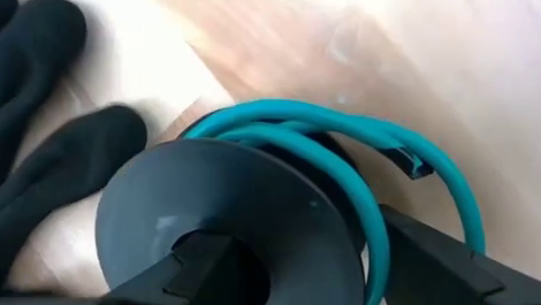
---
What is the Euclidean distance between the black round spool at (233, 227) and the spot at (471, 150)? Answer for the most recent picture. 2.7 inches.
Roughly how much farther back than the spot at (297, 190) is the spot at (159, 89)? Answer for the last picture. 1.8 inches.
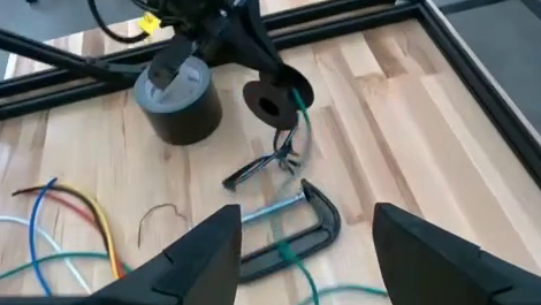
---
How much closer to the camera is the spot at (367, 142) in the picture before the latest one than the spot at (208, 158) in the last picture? 16.8 inches.
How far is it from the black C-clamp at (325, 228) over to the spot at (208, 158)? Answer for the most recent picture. 7.5 inches.
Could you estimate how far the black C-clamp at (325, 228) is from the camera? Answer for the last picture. 16.7 inches.
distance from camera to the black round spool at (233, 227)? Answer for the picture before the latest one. 3.2 inches.
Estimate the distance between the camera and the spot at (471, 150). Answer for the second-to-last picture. 4.0 inches.
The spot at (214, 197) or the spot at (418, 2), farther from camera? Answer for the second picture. The spot at (418, 2).
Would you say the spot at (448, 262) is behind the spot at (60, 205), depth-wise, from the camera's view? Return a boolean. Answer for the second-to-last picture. False
